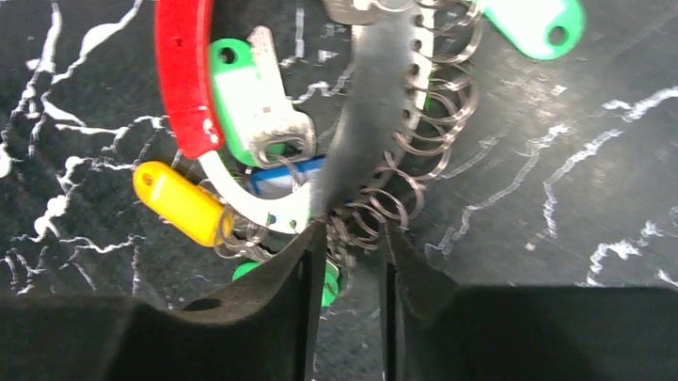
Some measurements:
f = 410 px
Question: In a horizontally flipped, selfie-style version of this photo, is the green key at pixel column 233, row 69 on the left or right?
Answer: right

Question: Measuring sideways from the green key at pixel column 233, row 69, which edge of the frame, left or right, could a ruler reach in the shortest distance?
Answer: left

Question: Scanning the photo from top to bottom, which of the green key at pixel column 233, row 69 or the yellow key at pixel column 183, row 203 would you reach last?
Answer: the yellow key

